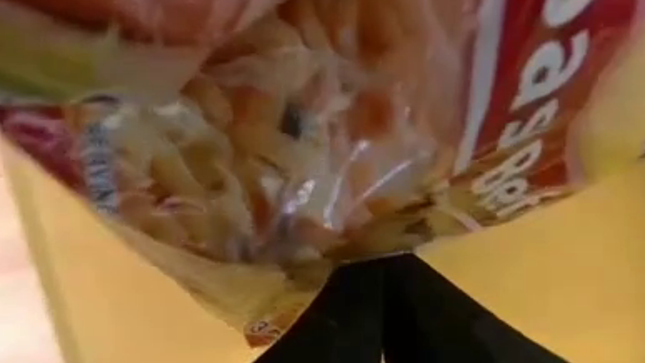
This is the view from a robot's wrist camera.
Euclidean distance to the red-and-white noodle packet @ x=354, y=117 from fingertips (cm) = 5
